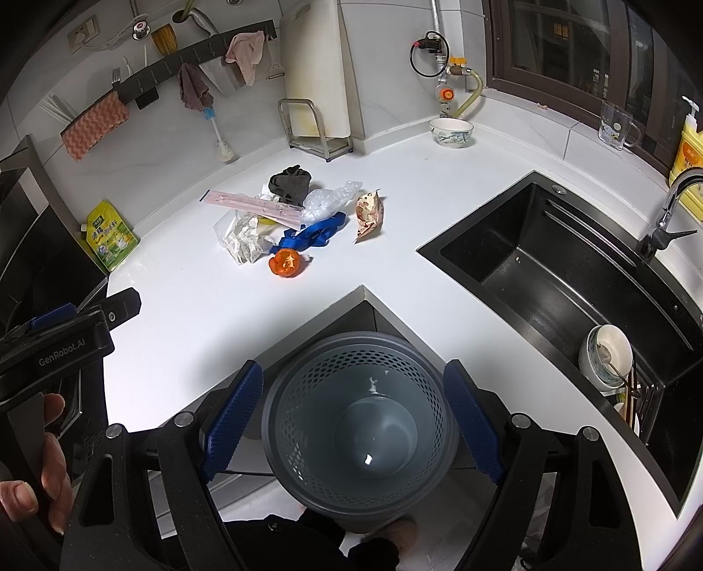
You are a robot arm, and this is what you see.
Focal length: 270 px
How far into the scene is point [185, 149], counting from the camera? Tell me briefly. Measured from the camera, point [185, 149] is 0.54m away.
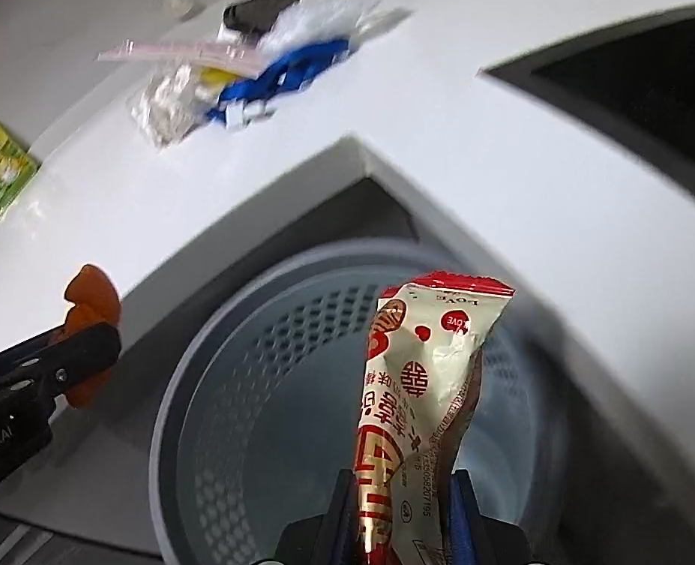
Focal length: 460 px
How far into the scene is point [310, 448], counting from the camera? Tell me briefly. Measured from the camera, point [310, 448] is 0.43m away.
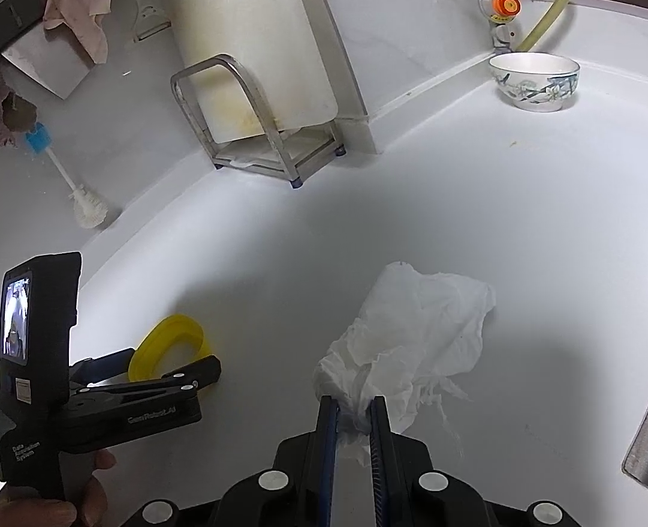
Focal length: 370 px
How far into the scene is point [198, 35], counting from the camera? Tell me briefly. Measured from the camera, point [198, 35] is 0.36m away.
